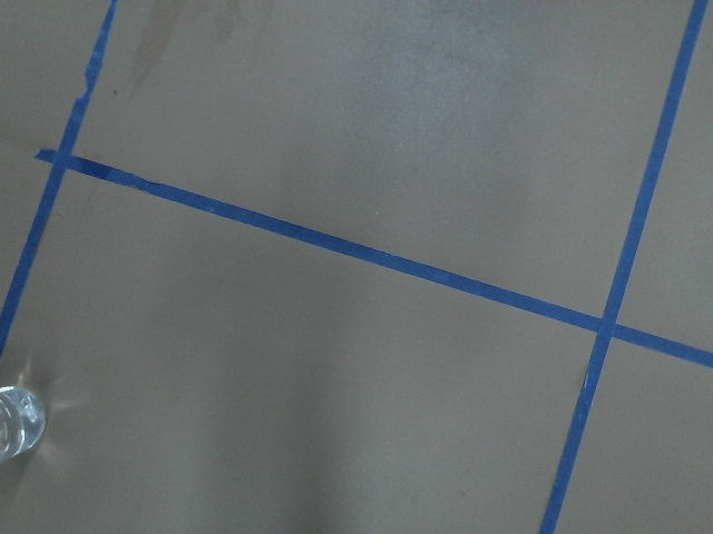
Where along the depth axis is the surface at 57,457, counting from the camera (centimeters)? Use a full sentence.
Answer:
Looking through the camera, the surface at 57,457 is about 35.4 cm away.
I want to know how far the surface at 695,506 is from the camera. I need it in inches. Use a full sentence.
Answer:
The z-distance from the camera to the surface at 695,506 is 13.9 in.
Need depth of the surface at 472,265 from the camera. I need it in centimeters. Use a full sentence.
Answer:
In camera coordinates, the surface at 472,265 has a depth of 36.0 cm.
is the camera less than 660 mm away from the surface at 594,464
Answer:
yep
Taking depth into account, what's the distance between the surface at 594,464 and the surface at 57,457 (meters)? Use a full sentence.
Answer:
A string stretched from the surface at 594,464 to the surface at 57,457 would measure 0.370 m.
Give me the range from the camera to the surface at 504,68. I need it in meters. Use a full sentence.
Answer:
The range from the camera to the surface at 504,68 is 0.367 m.
